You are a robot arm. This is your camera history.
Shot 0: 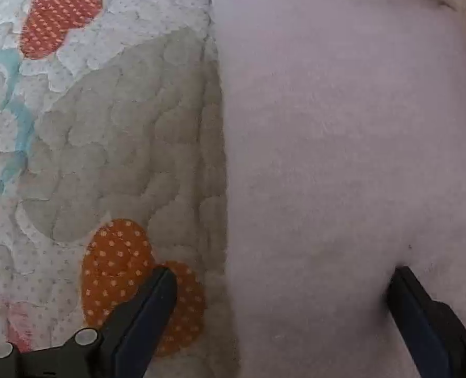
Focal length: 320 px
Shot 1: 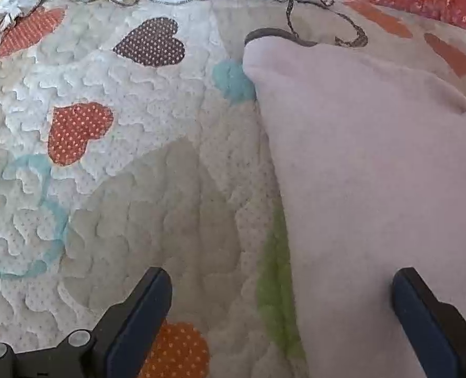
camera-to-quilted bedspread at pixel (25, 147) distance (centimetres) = 21.5
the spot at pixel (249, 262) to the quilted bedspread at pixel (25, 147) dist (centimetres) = 19.2
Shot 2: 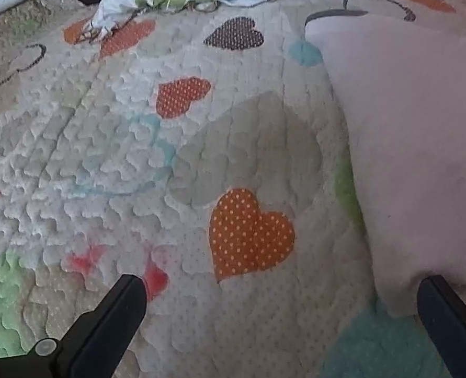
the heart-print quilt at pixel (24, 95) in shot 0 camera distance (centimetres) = 14.3
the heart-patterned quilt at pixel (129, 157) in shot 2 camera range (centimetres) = 26.0
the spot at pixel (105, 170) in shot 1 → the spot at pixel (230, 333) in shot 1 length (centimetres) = 13.6
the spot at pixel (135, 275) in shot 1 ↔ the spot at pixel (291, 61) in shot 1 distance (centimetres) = 19.3
